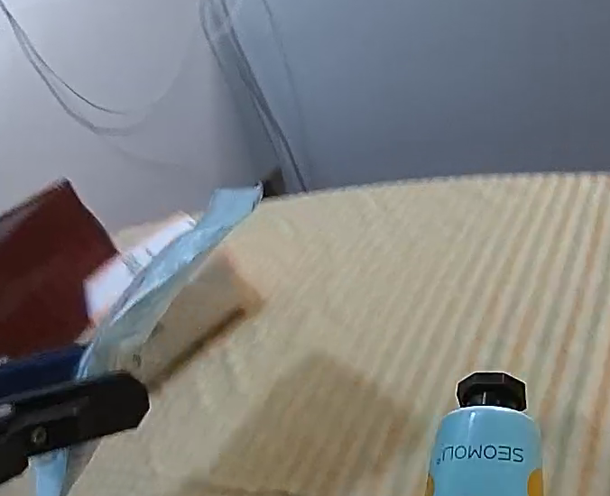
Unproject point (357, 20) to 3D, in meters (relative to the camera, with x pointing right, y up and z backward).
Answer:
(0.046, 0.295, -0.677)

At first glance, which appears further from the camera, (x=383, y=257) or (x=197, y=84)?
(x=197, y=84)

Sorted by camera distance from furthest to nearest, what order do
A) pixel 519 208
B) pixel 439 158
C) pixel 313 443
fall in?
pixel 439 158
pixel 519 208
pixel 313 443

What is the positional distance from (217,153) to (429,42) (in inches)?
12.60

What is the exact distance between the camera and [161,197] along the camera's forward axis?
71.2 centimetres

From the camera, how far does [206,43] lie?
0.76 meters

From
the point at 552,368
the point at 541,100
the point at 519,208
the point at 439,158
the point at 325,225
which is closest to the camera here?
the point at 552,368

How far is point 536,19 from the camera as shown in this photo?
1.823ft

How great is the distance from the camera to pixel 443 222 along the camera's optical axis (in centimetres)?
30.3

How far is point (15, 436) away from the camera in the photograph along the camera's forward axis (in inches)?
5.40

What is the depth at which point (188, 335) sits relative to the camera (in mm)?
295

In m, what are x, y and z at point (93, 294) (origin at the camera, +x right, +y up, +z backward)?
(-0.134, -0.020, -0.334)

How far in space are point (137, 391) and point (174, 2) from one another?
680mm

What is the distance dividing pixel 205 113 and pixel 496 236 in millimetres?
582

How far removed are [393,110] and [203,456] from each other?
590 millimetres

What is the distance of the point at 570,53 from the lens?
555 millimetres

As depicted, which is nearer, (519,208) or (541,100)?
(519,208)

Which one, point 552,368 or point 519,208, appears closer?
point 552,368

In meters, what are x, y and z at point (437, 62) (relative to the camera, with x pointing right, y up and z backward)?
(0.144, 0.235, -0.655)

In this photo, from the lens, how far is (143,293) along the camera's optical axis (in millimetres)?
173

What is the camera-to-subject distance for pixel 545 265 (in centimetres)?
23.7

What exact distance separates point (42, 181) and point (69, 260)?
0.23 meters

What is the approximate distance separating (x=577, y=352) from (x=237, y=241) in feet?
0.86
